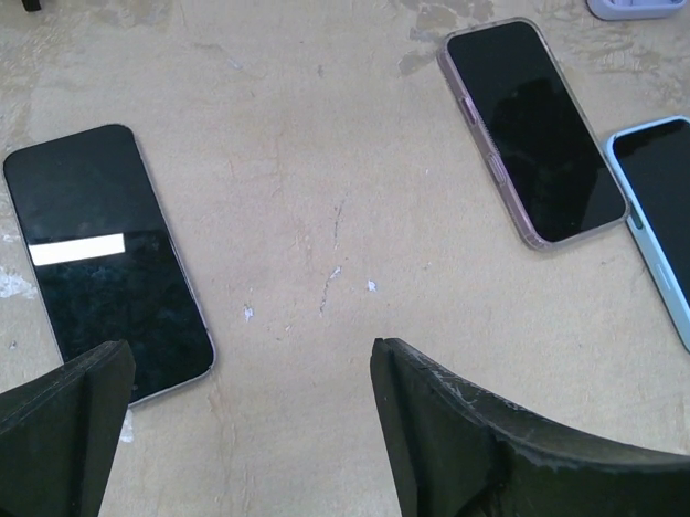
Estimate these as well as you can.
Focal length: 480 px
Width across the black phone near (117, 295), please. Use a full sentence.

The real width of the black phone near (117, 295) is roughly 2.7 inches.

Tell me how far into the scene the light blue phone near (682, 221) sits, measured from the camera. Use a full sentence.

The range from the camera to the light blue phone near (682, 221) is 11.5 inches.

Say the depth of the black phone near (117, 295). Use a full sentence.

From the viewpoint of this photo, the black phone near (117, 295) is 9.3 inches away.

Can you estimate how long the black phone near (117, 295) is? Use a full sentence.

The longest measurement of the black phone near (117, 295) is around 5.7 inches.

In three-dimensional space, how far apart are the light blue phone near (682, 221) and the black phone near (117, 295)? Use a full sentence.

distance from the light blue phone near (682, 221) to the black phone near (117, 295) is roughly 13.4 inches

